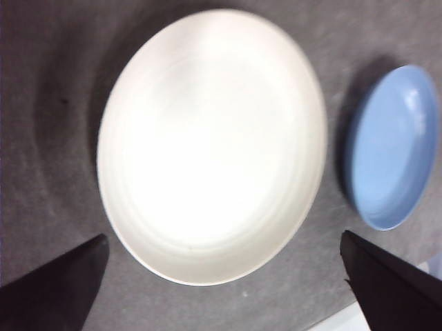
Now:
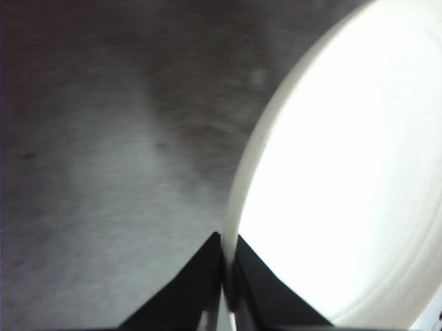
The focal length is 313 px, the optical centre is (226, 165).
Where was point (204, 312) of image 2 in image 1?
on the gripper
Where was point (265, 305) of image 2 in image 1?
on the gripper
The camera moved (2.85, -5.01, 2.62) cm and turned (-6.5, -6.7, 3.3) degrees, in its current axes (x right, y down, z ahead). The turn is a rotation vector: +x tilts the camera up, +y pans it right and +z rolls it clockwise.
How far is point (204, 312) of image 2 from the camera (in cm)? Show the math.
In image 1: it moves with the camera, so can't triangulate
Depth ~ 8.4 cm
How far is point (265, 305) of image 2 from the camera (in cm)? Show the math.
In image 1: it moves with the camera, so can't triangulate
Depth ~ 7.4 cm
